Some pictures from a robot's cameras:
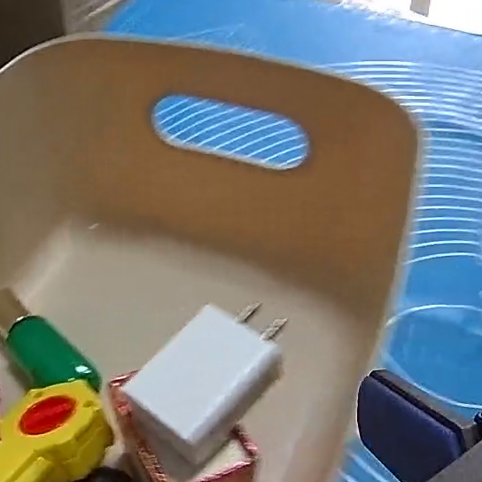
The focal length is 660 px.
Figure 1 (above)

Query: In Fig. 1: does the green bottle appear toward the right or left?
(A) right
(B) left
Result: B
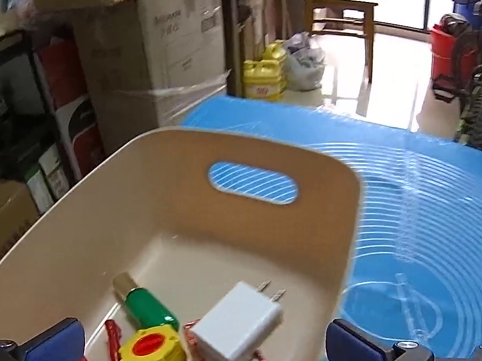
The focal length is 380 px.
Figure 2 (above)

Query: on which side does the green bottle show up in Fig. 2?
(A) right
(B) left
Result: B
